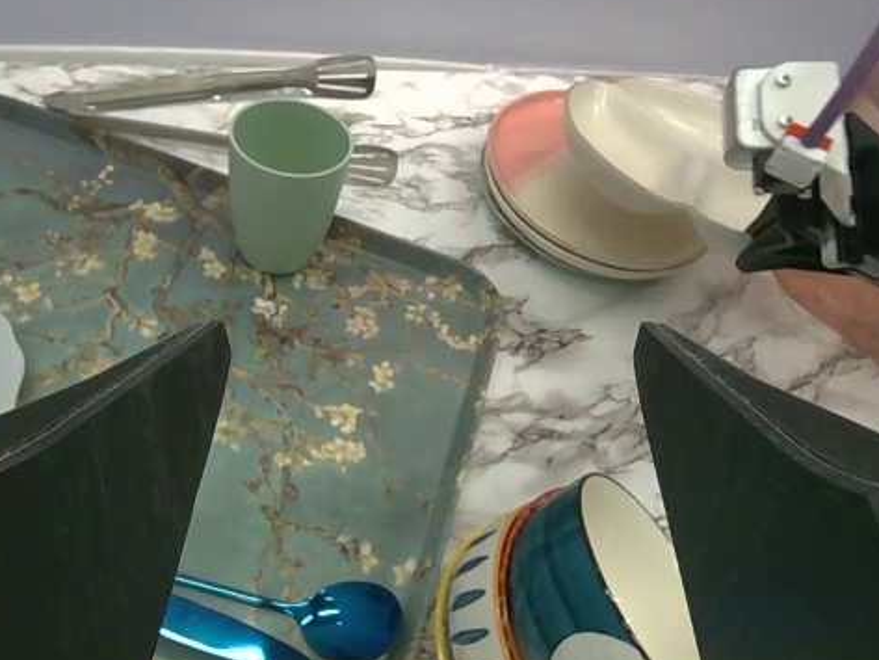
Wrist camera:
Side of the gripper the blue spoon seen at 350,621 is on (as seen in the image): left
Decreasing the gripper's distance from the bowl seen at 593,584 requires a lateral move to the right.
